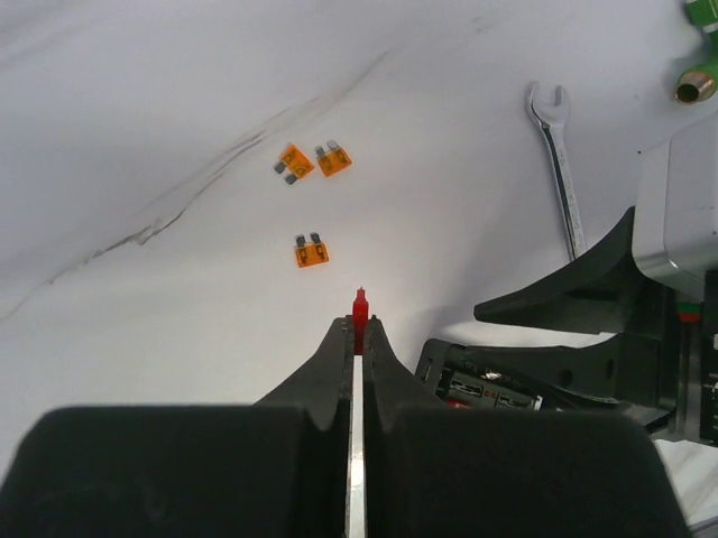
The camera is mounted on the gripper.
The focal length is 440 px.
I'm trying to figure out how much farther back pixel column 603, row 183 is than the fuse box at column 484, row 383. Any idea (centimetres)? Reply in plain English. It's 5.9 cm farther away.
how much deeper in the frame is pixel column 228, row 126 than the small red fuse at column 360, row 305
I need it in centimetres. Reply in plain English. Estimated 11.3 cm.
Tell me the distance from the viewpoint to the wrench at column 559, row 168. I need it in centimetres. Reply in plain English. 31.6 cm.
